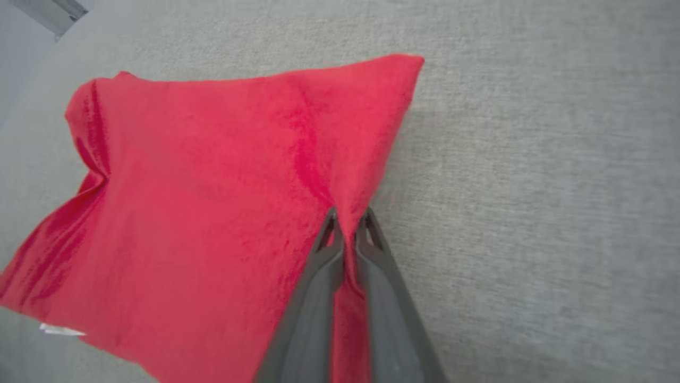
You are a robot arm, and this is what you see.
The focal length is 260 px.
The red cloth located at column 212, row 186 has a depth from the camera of fourteen centimetres.
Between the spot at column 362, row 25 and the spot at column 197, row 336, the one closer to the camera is the spot at column 197, row 336.
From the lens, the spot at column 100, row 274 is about fourteen centimetres away.
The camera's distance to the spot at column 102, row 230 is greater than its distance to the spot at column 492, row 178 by five centimetres.
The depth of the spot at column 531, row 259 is ten centimetres.
